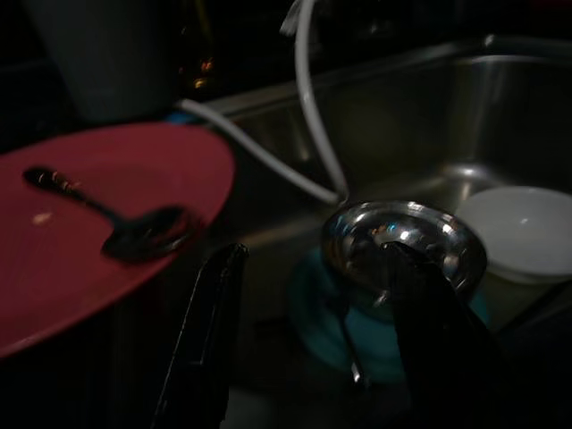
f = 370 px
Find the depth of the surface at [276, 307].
The surface at [276, 307] sits about 15.5 inches away.
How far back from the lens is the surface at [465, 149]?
It's about 20.8 inches away.
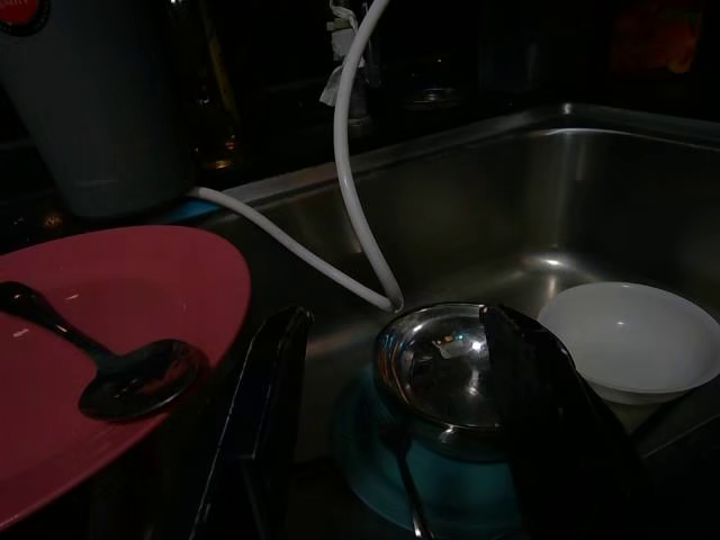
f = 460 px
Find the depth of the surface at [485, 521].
The surface at [485, 521] sits about 12.6 inches away.
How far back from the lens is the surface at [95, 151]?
It's about 13.1 inches away.
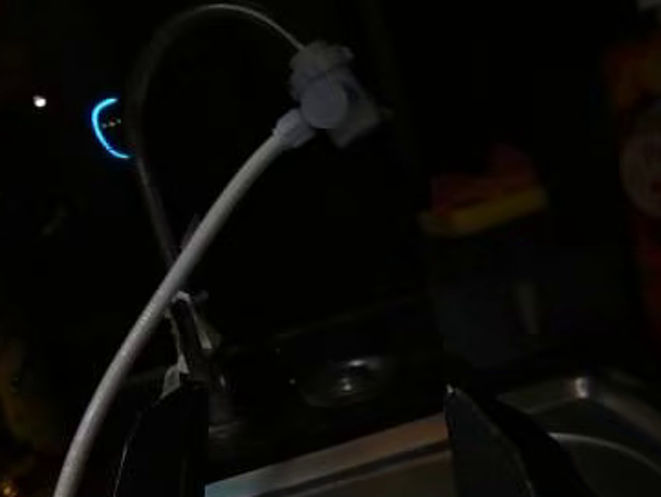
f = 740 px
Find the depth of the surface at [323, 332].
The surface at [323, 332] sits about 23.3 inches away.
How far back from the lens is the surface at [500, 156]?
It's about 21.4 inches away.
